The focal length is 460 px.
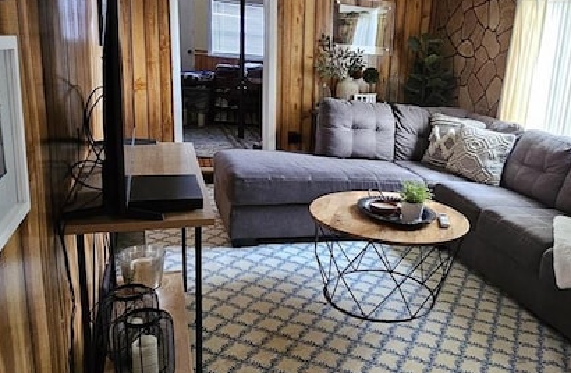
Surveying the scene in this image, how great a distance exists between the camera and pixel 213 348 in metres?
2.15

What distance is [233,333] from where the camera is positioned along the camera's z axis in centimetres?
227

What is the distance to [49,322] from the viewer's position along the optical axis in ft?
4.07

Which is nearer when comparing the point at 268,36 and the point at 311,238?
the point at 311,238

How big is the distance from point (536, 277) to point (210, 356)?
1.75m

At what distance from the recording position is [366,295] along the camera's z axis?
106 inches

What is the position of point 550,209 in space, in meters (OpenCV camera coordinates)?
(1.78, 0.15, 3.04)

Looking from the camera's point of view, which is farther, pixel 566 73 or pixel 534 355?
pixel 566 73

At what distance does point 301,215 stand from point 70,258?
1890 mm

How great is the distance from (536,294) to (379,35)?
316 cm

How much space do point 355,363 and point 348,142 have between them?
7.06ft

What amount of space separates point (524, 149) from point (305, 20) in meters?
2.34

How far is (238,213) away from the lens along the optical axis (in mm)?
3164

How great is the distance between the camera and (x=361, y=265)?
3.07 m

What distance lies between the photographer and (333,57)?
180 inches

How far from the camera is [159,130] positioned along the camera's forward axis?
416cm

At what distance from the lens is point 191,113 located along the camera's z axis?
6.84 m

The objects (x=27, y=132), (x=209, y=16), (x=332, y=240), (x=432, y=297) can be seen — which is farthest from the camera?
(x=209, y=16)

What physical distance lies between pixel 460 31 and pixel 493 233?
2.81m

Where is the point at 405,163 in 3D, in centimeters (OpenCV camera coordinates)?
(104, -20, 393)

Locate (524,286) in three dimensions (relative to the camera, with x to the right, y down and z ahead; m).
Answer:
(1.34, 0.56, 2.57)

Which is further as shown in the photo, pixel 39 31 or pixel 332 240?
pixel 332 240

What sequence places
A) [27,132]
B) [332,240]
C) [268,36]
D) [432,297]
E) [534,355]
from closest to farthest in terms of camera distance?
[27,132] → [534,355] → [432,297] → [332,240] → [268,36]
